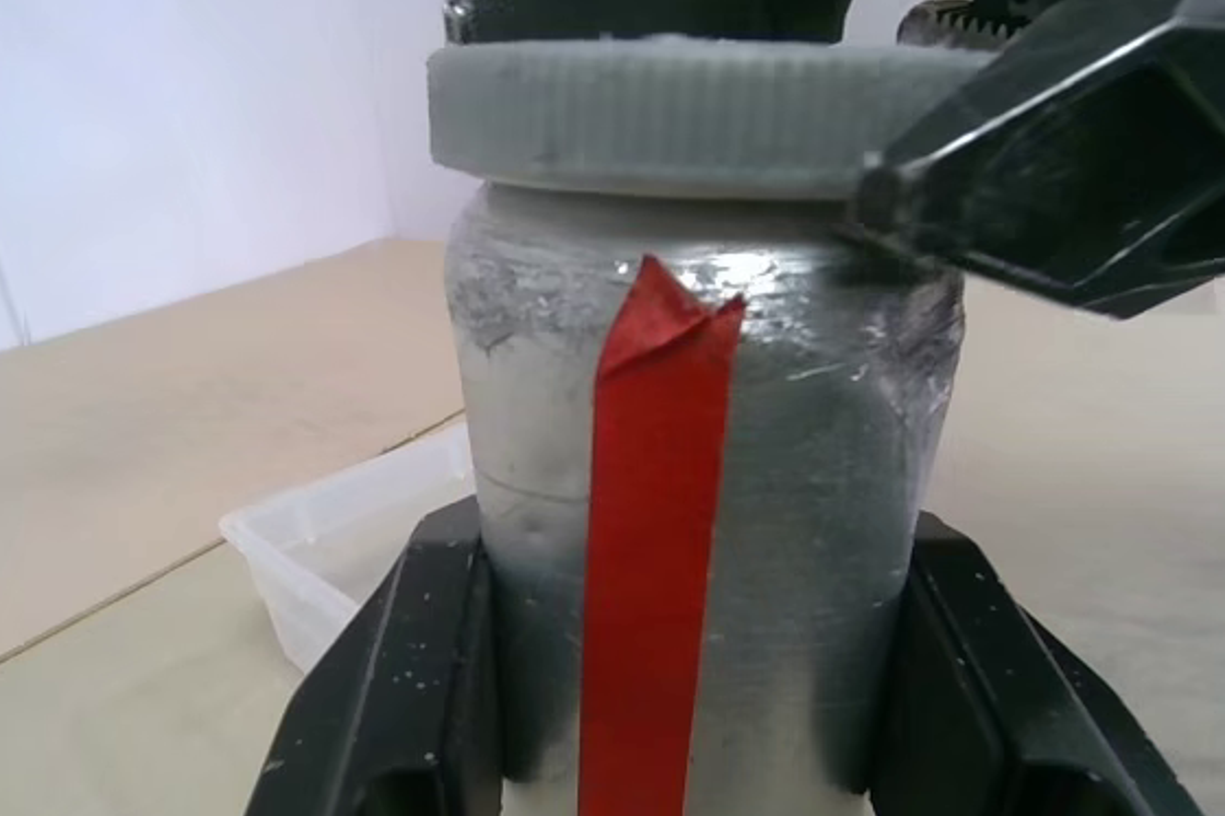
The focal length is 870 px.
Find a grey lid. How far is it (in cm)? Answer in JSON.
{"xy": [655, 117], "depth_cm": 5.7}
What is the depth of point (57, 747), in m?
0.221
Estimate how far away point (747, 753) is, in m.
0.074
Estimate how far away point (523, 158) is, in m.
0.061
